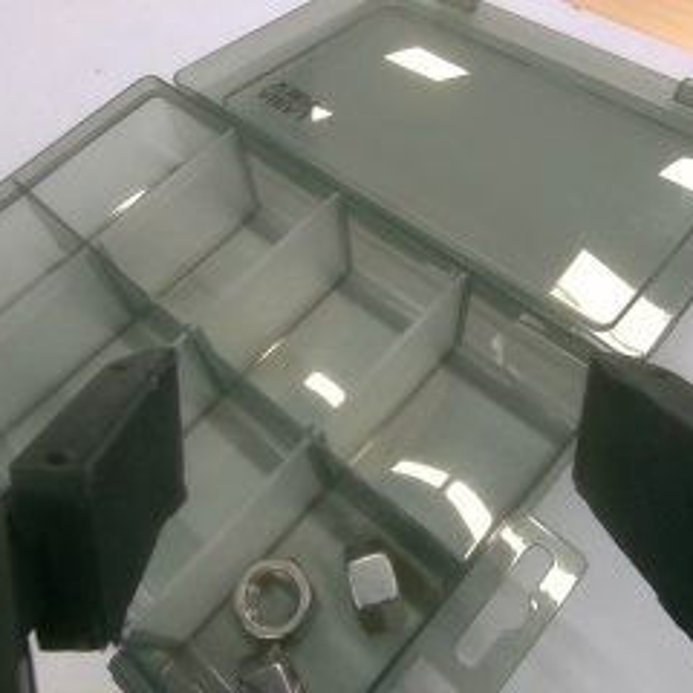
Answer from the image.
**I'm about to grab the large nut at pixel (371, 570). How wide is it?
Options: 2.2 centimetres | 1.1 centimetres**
1.1 centimetres

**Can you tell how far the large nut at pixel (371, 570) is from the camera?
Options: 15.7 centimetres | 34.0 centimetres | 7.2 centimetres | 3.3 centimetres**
15.7 centimetres

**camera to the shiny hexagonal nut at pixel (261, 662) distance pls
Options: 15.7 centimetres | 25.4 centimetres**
15.7 centimetres

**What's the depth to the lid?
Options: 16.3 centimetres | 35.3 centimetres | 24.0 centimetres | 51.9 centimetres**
24.0 centimetres

